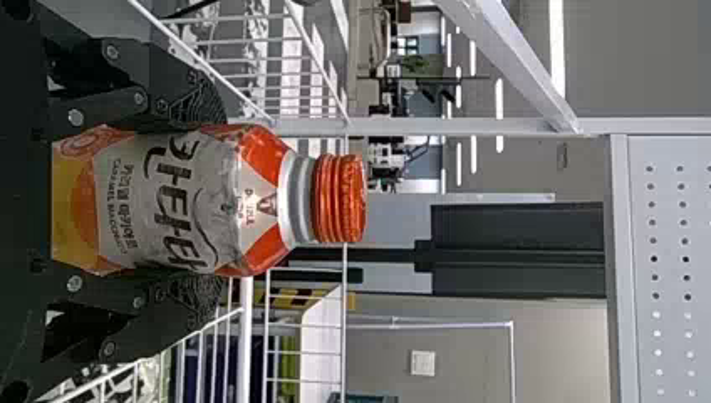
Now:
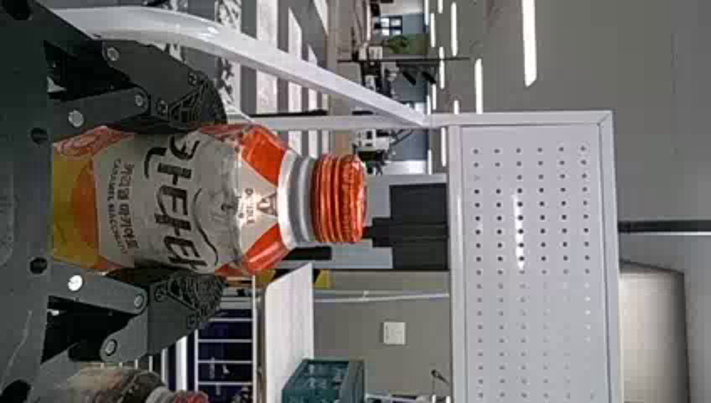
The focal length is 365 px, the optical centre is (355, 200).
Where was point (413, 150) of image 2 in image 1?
[426, 168]
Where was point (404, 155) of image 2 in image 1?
[417, 173]
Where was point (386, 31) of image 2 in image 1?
[402, 50]
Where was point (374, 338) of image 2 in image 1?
[402, 368]
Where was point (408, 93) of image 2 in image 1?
[427, 111]
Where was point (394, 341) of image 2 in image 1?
[423, 372]
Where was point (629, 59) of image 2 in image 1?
[674, 79]
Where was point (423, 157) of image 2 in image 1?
[436, 175]
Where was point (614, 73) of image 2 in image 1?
[656, 93]
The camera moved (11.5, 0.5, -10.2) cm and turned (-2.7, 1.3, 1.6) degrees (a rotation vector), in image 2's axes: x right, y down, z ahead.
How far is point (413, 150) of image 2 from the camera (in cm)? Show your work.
In image 1: (426, 168)
Lens distortion: small
With the camera's turn undone = (426, 168) rotated by (2.7, -1.3, -1.6) degrees = (417, 149)
Shift in x = 417 − 413 = 4 px, too small to triangulate
Depth ≈ 827.8 cm
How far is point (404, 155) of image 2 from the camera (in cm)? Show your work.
In image 1: (417, 173)
Lens distortion: small
With the camera's turn undone = (417, 173) rotated by (2.7, -1.3, -1.6) degrees = (408, 154)
Shift in x = 408 − 404 = 4 px, too small to triangulate
Depth ≈ 831.2 cm
